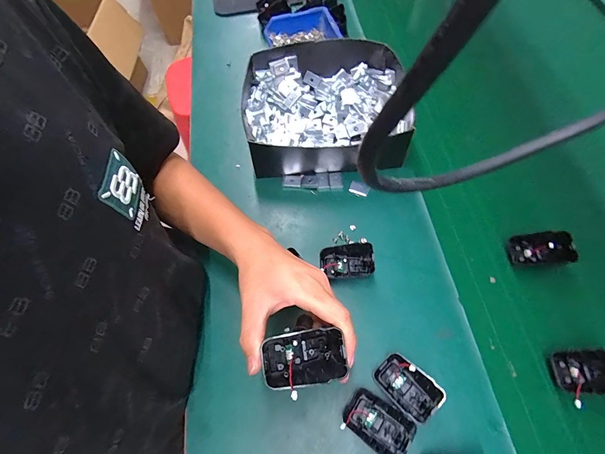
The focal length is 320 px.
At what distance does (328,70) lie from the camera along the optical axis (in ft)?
1.829

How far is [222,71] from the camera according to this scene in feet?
2.092

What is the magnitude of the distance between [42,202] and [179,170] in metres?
0.207

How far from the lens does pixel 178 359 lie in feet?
1.052

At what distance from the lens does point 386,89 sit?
1.752ft

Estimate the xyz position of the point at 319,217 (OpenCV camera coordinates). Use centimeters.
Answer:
(2.5, -1.4, 47.4)

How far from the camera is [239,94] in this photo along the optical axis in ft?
1.959

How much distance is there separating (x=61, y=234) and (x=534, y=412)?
0.480m

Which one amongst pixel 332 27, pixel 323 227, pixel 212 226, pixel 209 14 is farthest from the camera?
pixel 209 14

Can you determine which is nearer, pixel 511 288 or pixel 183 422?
pixel 183 422

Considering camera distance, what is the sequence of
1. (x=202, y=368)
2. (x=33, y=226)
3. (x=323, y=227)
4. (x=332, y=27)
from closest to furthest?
(x=33, y=226), (x=202, y=368), (x=323, y=227), (x=332, y=27)

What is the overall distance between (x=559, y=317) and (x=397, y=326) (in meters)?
0.201

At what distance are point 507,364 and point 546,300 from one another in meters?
0.099

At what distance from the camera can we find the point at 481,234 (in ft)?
1.483

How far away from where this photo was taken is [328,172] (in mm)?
499

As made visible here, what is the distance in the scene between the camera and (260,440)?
13.96 inches

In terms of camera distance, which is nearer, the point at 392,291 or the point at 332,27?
the point at 392,291

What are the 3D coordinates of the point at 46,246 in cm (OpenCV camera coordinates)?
(-14.6, 1.1, 18.3)

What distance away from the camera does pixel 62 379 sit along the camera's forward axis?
0.629 feet

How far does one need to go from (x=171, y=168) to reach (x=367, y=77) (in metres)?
0.362

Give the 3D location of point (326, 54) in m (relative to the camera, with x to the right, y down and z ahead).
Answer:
(0.041, -0.292, 0.545)

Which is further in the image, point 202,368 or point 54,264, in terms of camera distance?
point 202,368

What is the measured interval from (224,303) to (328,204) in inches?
8.08
